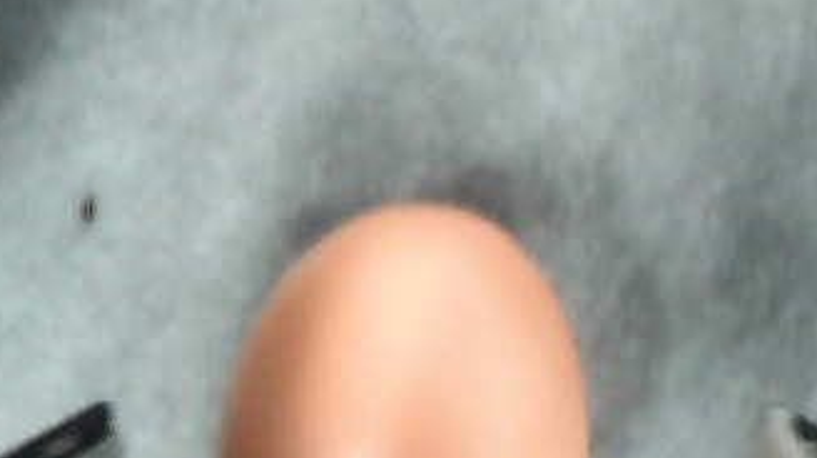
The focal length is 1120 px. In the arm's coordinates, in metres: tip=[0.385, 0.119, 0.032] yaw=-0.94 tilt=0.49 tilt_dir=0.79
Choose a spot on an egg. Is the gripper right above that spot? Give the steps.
Egg: pixel (402, 454)
Where the gripper would land: (439, 432)
Gap right in the picture ≈ -0.002 m
Gap up in the picture ≈ -0.001 m
Picture right, in the arm's axes = (cos(yaw), sin(yaw)) = (cos(-0.94), sin(-0.94)) = (0.590, -0.808)
Picture up, in the arm's axes = (-sin(yaw), cos(yaw)) = (0.808, 0.590)
Move = gap right × picture right + gap up × picture up = -0.002 × (0.590, -0.808) + (-0.001) × (0.808, 0.590) = (-0.002, 0.001) m
Goal = tip + move = (0.385, 0.119) + (-0.002, 0.001) = (0.383, 0.120) m
Length of the move = √((-0.002)² + 0.001²) = 0.002 m
Lined up (within 0.02 m)? 0.002 < 0.02, so yes
